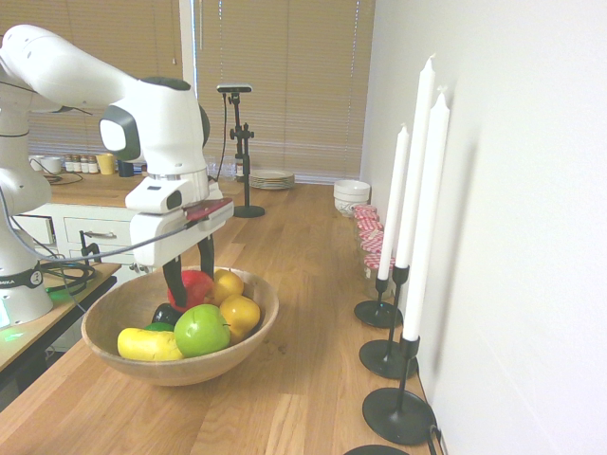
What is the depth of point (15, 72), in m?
0.684
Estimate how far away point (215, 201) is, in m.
0.647
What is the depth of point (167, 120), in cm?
50.4
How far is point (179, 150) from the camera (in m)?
0.524
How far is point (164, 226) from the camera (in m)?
0.533
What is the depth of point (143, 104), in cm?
50.5
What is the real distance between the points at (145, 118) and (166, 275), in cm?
23.6
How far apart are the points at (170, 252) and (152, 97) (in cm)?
21.7
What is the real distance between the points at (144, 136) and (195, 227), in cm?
15.8
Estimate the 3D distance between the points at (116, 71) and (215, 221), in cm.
33.4
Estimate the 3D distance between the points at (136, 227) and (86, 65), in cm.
35.1
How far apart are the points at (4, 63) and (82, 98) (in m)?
0.167
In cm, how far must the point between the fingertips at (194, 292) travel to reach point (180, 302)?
4.1
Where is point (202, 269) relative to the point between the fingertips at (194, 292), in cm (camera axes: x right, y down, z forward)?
0.7, -3.7, 2.1
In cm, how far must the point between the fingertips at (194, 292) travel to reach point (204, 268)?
4.5
